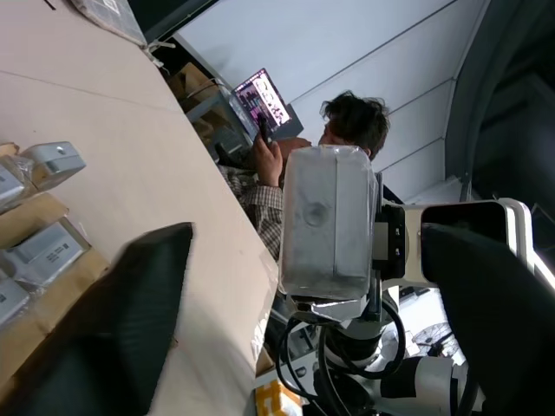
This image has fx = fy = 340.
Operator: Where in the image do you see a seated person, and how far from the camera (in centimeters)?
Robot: (347, 130), 91.6 centimeters
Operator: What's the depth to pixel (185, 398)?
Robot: Along the camera's viewing axis, pixel (185, 398) is 28.0 centimeters out.
